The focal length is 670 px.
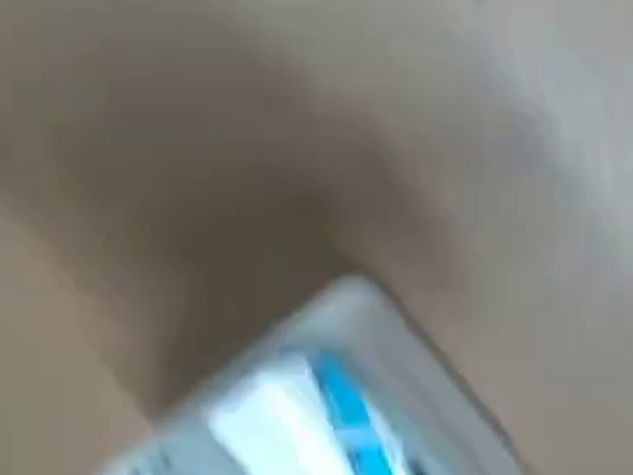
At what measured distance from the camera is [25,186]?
38.7 cm

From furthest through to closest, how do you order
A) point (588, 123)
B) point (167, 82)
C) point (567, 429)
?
point (167, 82)
point (567, 429)
point (588, 123)

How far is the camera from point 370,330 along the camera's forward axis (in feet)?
0.94

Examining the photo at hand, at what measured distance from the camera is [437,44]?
326 mm

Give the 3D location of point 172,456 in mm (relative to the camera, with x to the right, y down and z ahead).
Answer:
(-59, 90, 263)

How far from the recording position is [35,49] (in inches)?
14.66

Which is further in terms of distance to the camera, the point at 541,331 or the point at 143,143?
the point at 143,143

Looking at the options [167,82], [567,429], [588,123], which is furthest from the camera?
[167,82]

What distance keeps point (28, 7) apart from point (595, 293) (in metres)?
0.33

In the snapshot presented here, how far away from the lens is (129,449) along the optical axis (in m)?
0.40

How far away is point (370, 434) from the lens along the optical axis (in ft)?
1.15

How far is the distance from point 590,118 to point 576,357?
0.11 metres

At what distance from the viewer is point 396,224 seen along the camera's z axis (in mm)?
342

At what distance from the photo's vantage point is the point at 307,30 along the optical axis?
338 millimetres

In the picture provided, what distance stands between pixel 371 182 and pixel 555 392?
0.455 feet

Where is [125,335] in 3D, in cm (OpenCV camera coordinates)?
(-11.3, 5.8, 38.7)

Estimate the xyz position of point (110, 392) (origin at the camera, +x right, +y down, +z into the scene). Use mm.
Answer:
(-126, 95, 395)

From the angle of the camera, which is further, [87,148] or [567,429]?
[87,148]

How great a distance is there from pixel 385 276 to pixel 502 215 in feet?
0.21

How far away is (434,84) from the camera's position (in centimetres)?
32.8

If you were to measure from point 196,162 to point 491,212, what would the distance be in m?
0.15

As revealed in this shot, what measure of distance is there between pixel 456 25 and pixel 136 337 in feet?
0.78

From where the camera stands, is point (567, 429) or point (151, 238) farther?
point (151, 238)
